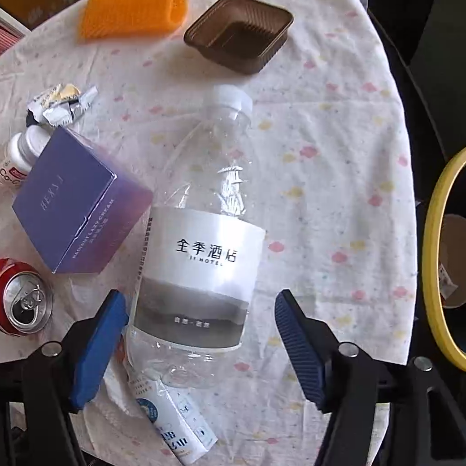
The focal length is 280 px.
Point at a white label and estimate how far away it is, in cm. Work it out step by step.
Pixel: (196, 285)
Edge pixels: (183, 347), (209, 213)
Apparent span = √((209 − 183)² + (347 − 213)²) = 136 px
Real span ≈ 6.5 cm
Distance from the camera = focal length × real span / apparent span = 280 × 6.5 / 136 = 13.4 cm
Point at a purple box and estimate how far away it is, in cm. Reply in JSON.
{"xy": [79, 205], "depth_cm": 15.5}
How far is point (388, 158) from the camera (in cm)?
14.8
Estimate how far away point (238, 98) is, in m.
0.166
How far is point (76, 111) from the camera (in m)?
0.221
